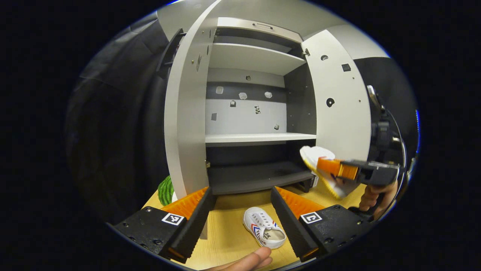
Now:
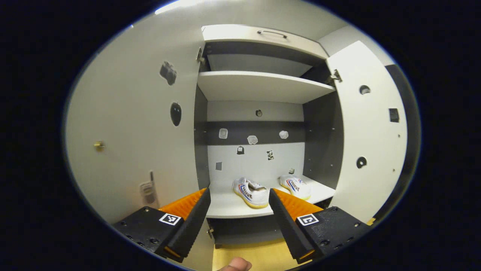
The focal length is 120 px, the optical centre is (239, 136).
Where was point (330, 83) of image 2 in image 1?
[302, 57]
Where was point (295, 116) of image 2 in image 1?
[277, 83]
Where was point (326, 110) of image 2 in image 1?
[300, 76]
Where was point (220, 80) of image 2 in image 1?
[224, 49]
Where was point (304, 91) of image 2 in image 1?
[283, 62]
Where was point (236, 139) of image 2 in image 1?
[229, 95]
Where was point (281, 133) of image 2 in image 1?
[266, 93]
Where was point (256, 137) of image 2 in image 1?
[246, 94]
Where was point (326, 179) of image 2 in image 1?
[307, 127]
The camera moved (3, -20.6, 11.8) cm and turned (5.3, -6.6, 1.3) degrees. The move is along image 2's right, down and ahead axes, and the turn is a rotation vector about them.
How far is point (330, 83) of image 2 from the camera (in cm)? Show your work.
Same point in image 1: (302, 57)
Lens distortion: too large to triangulate
Depth by eye: about 30.7 cm
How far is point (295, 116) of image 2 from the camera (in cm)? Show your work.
Same point in image 1: (277, 83)
Lens distortion: too large to triangulate
Depth by eye: about 53.1 cm
